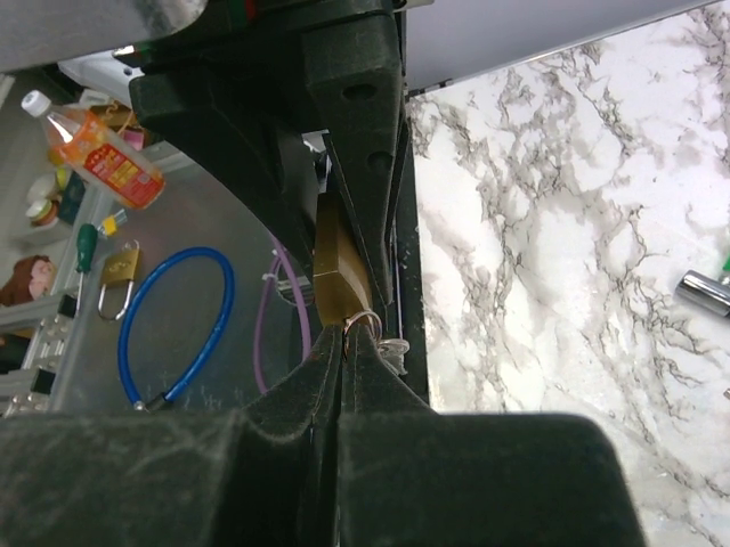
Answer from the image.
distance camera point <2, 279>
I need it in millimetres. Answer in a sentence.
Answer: Point <2, 279> is at a depth of 1834 mm.
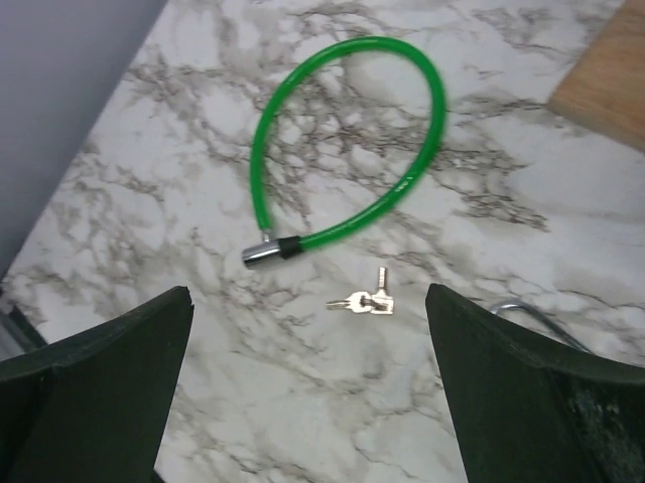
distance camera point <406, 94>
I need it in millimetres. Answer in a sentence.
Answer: Point <406, 94> is at a depth of 375 mm.
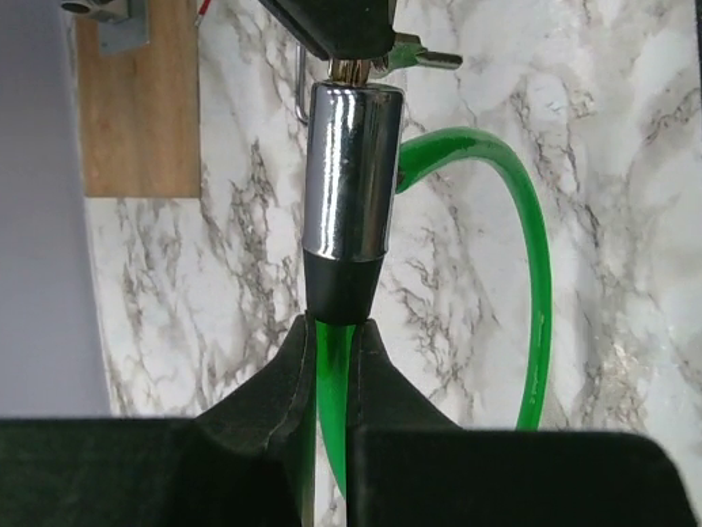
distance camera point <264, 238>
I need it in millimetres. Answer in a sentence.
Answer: Point <264, 238> is at a depth of 542 mm.
